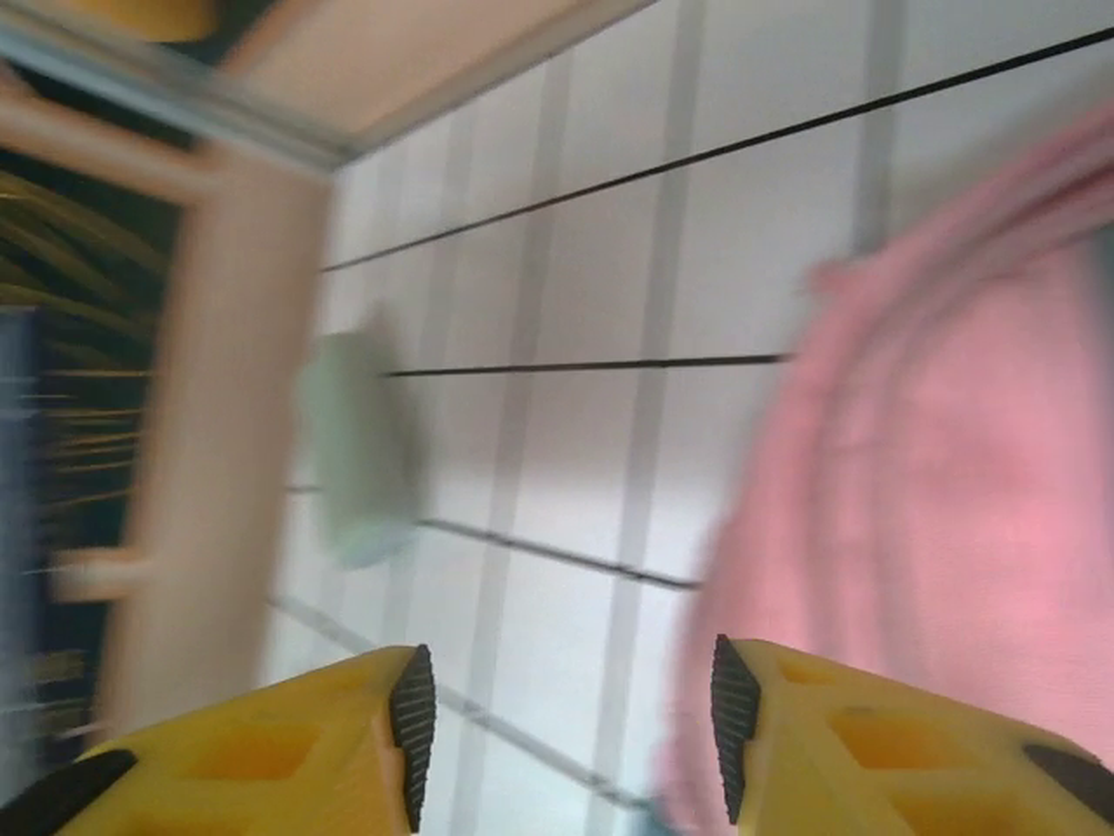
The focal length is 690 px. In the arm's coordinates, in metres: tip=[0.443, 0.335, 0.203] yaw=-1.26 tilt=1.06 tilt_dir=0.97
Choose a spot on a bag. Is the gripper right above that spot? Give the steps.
Bag: at (975, 488)
Spot straight below the gripper: (1001, 647)
Offset right in the image: about 0.003 m
Offset up in the image: about 0.048 m
Image right, in the arm's axes = (cos(yaw), sin(yaw)) = (cos(-1.26), sin(-1.26)) = (0.306, -0.952)
Image up, in the arm's axes = (-sin(yaw), cos(yaw)) = (0.952, 0.306)
Move = offset right * image right + offset up * image up = 0.003 * (0.306, -0.952) + 0.048 * (0.952, 0.306) = (0.047, 0.012) m
Goal = tip + move = (0.443, 0.335) + (0.047, 0.012) = (0.490, 0.347) m
Distance to move = sqrt(0.047^2 + 0.012^2) = 0.049 m
Lined up (within 0.02 m)? 0.049 >= 0.02, so no
